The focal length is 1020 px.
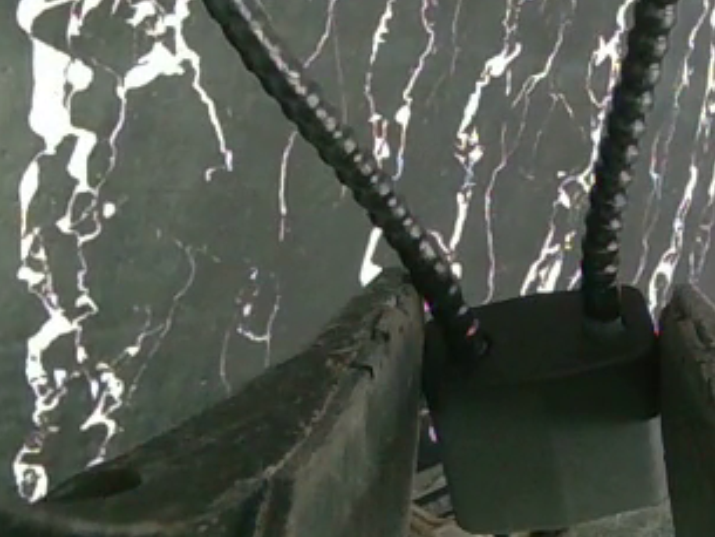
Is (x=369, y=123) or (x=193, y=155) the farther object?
(x=369, y=123)

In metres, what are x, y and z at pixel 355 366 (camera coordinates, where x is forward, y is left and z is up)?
(0.108, 0.000, -0.010)

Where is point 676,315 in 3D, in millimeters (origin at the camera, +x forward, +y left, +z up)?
(121, -39, -6)

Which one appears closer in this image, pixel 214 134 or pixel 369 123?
pixel 214 134

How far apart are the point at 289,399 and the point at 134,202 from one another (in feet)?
0.77

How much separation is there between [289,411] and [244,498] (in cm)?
2.3

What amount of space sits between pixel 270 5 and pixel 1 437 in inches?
6.02

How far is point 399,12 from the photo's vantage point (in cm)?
37.2

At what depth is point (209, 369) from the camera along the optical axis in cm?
37.6

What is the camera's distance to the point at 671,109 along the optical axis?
0.54 metres

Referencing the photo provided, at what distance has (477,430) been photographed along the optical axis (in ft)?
0.46

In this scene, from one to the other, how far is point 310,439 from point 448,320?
0.169 feet

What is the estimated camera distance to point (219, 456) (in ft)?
0.28

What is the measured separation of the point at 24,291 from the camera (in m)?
0.31

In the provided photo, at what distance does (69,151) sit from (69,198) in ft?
0.05

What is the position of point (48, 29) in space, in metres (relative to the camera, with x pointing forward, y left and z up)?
(0.286, 0.080, 0.064)

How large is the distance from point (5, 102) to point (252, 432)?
21.8 centimetres

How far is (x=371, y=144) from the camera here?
387 millimetres

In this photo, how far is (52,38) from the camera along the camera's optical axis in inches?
11.30

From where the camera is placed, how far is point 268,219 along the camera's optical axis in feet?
1.20
